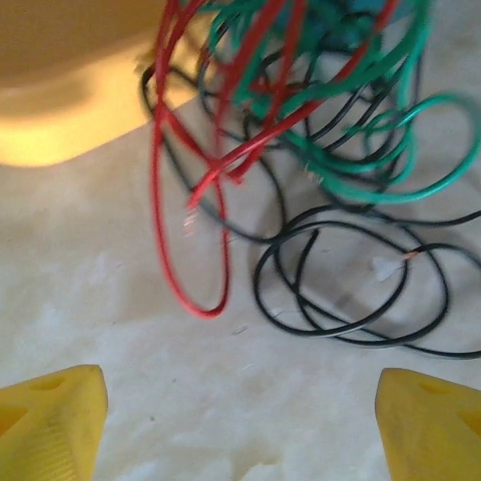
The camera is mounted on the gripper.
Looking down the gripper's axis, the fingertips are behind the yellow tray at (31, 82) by 7.3 cm.
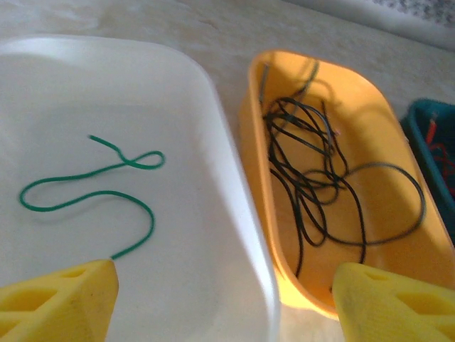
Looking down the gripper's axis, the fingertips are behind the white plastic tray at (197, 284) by 8.3 cm.
